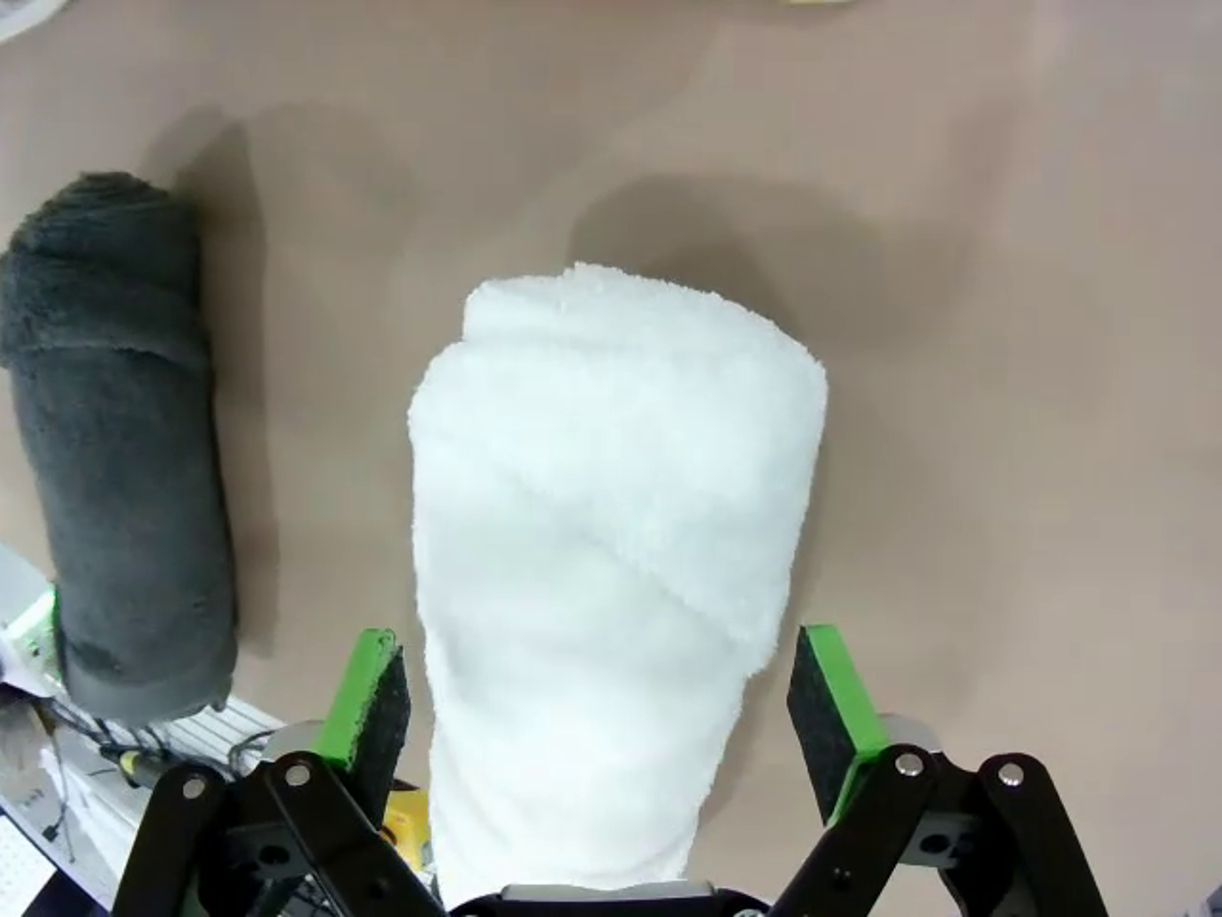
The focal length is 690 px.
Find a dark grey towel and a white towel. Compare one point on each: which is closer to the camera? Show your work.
Dark grey towel: pixel (121, 430), depth ≈ 17.3 cm
White towel: pixel (608, 575), depth ≈ 12.1 cm
Comparison: 12.1 < 17.3
Answer: white towel
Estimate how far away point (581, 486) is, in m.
0.12
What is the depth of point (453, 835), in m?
0.17
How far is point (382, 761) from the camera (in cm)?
11.6
